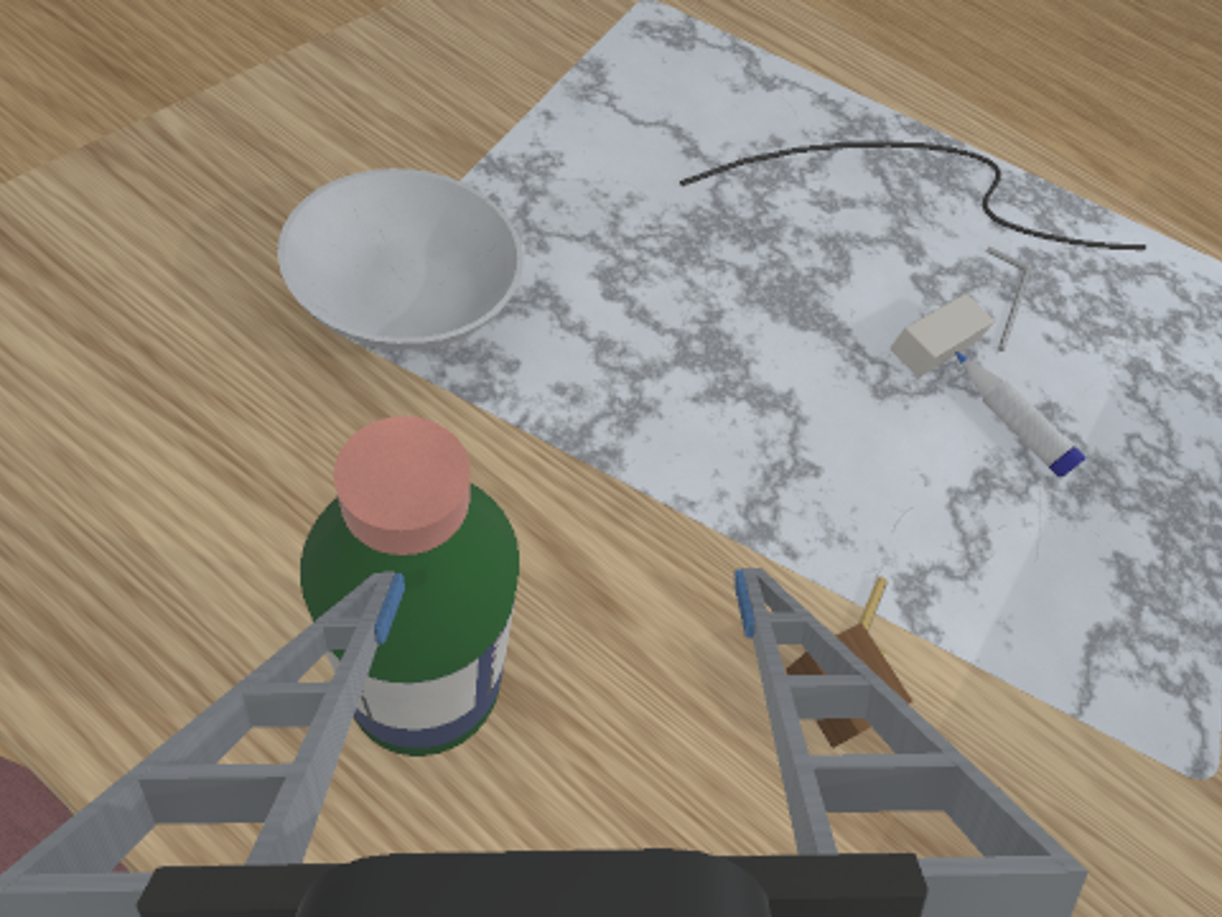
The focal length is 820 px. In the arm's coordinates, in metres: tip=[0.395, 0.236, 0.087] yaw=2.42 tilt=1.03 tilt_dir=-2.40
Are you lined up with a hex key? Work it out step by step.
Hex key: at (874, 604)
Where the gripper would land if lowered straight down: (517, 750)
Gap right in the image ≈ 0.159 m
Gap up in the image ≈ 0.065 m
Image right, in the arm's axes = (cos(yaw), sin(yaw)) = (cos(2.42), sin(2.42)) = (-0.751, 0.661)
Image up, in the arm's axes = (-sin(yaw), cos(yaw)) = (-0.661, -0.751)
Move = gap right × image right + gap up × image up = 0.159 × (-0.751, 0.661) + 0.065 × (-0.661, -0.751) = (-0.162, 0.056) m
Goal = tip + move = (0.395, 0.236) + (-0.162, 0.056) = (0.233, 0.292) m
Length of the move = √((-0.162)² + 0.056²) = 0.171 m
Lined up (within 0.02 m)? 0.171 ≥ 0.02, so no
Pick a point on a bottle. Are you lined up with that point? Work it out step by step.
Bottle: at (444, 574)
Where the gripper would land if lowered straight down: (517, 750)
Gap right in the image ≈ -0.028 m
Gap up in the image ≈ 0.013 m
Image right, in the arm's axes = (cos(yaw), sin(yaw)) = (cos(2.42), sin(2.42)) = (-0.751, 0.661)
Image up, in the arm's axes = (-sin(yaw), cos(yaw)) = (-0.661, -0.751)
Move = gap right × image right + gap up × image up = -0.028 × (-0.751, 0.661) + 0.013 × (-0.661, -0.751) = (0.012, -0.028) m
Goal = tip + move = (0.395, 0.236) + (0.012, -0.028) = (0.407, 0.208) m
Length of the move = √(0.012² + (-0.028)²) = 0.030 m
Lined up (within 0.02 m)? 0.030 ≥ 0.02, so no
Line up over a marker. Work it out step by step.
Marker: at (1024, 419)
Where the gripper would land if lowered straight down: (517, 750)
Gap right in the image ≈ 0.260 m
Gap up in the image ≈ 0.171 m
Image right, in the arm's axes = (cos(yaw), sin(yaw)) = (cos(2.42), sin(2.42)) = (-0.751, 0.661)
Image up, in the arm's axes = (-sin(yaw), cos(yaw)) = (-0.661, -0.751)
Move = gap right × image right + gap up × image up = 0.260 × (-0.751, 0.661) + 0.171 × (-0.661, -0.751) = (-0.308, 0.043) m
Goal = tip + move = (0.395, 0.236) + (-0.308, 0.043) = (0.087, 0.279) m
Length of the move = √((-0.308)² + 0.043²) = 0.311 m
Lined up to begin with (within 0.02 m)? 0.311 ≥ 0.02, so no
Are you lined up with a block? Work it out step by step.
Block: at (940, 334)
Where the gripper would land if lowered straight down: (517, 750)
Gap right in the image ≈ 0.219 m
Gap up in the image ≈ 0.219 m
Image right, in the arm's axes = (cos(yaw), sin(yaw)) = (cos(2.42), sin(2.42)) = (-0.751, 0.661)
Image up, in the arm's axes = (-sin(yaw), cos(yaw)) = (-0.661, -0.751)
Move = gap right × image right + gap up × image up = 0.219 × (-0.751, 0.661) + 0.219 × (-0.661, -0.751) = (-0.309, -0.020) m
Goal = tip + move = (0.395, 0.236) + (-0.309, -0.020) = (0.086, 0.216) m
Length of the move = √((-0.309)² + (-0.020)²) = 0.310 m
Lined up (within 0.02 m)? 0.310 ≥ 0.02, so no
